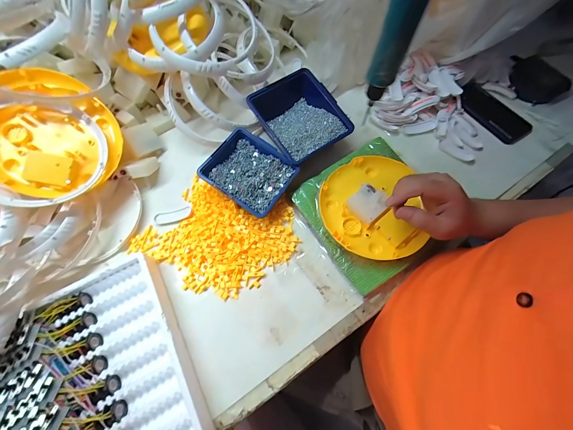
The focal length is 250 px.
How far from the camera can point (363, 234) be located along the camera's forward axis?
402 mm

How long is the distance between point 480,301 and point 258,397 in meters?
0.30

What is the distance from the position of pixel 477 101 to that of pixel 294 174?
1.440ft

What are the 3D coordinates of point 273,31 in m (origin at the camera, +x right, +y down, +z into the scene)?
(-0.028, -0.403, 0.538)

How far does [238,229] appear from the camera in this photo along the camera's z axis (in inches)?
16.53

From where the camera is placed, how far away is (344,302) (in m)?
0.39

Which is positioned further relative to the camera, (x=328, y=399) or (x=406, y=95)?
(x=406, y=95)

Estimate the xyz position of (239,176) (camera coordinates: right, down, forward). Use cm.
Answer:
(-8.3, -6.9, 43.3)

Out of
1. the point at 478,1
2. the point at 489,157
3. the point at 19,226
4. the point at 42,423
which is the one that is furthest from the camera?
the point at 489,157

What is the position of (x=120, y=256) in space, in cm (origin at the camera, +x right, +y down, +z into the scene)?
(-28.5, 7.1, 42.1)

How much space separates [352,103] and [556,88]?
42.9cm

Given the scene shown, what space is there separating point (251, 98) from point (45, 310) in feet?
1.52

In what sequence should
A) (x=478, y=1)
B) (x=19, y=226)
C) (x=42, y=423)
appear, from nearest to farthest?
(x=42, y=423) → (x=19, y=226) → (x=478, y=1)

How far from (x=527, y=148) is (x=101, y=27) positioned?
780mm

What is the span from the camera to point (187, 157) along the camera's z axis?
479 millimetres

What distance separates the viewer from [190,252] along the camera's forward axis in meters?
0.41

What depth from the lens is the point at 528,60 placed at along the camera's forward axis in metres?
0.53

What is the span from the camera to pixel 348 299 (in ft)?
1.27

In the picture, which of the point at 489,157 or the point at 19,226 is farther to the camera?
the point at 489,157

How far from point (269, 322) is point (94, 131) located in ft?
1.43

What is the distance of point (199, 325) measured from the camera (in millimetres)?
372

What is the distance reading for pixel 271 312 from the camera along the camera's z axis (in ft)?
1.25

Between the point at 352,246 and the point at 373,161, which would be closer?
the point at 352,246
